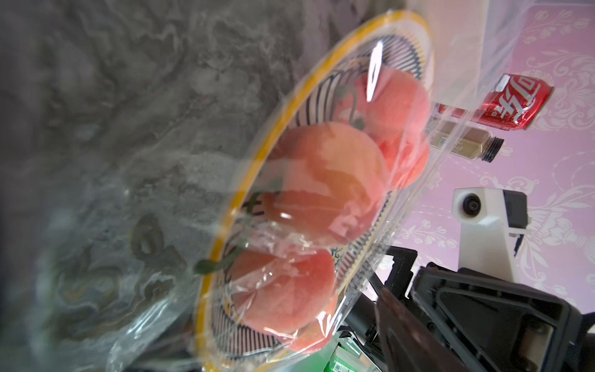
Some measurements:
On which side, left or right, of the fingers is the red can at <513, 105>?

right

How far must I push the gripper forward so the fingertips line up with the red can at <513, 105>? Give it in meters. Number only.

0.222

